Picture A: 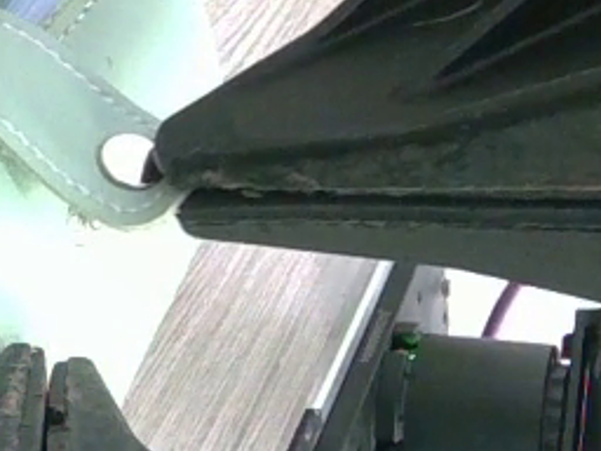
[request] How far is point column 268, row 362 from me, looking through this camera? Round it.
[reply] 32 cm
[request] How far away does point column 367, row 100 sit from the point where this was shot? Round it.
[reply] 13 cm
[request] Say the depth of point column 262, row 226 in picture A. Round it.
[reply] 14 cm
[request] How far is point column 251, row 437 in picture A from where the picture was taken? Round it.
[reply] 31 cm
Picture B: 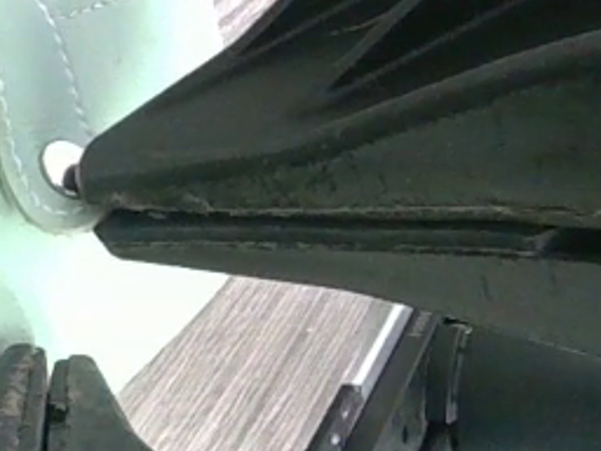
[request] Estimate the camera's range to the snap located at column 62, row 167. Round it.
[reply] 14 cm
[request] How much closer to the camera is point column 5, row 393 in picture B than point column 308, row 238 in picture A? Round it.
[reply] 2 cm
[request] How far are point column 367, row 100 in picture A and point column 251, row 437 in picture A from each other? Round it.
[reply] 19 cm
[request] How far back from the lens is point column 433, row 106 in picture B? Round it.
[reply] 10 cm
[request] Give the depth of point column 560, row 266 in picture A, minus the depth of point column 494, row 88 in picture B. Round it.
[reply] 3 cm
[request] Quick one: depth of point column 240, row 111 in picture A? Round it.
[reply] 14 cm
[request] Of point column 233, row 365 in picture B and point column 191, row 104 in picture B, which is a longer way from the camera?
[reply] point column 233, row 365 in picture B
